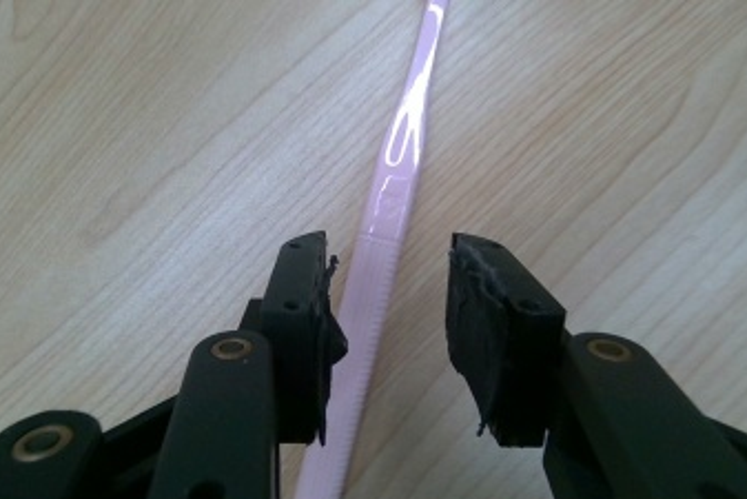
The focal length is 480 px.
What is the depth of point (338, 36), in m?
0.133
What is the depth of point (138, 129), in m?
0.136
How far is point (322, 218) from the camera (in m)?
0.136
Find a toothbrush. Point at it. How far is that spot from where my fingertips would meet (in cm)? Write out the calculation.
Where the fingertips would meet: at (384, 274), depth ≈ 11.2 cm
Toothbrush: at (369, 284), depth ≈ 12.9 cm
Forward = object depth - fingertip depth = 12.9 - 11.2 = 1.7 cm
Right of the fingertips ≈ -0.3 cm
Down from the fingertips ≈ 0.3 cm
Total distance = √(forward² + right² + down²) = √(1.7² + (-0.3)² + 0.3²) = 1.8 cm
